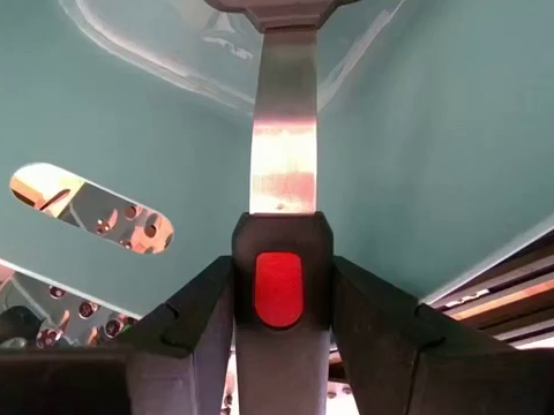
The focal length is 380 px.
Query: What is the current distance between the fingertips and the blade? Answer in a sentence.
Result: I estimate 42 millimetres.
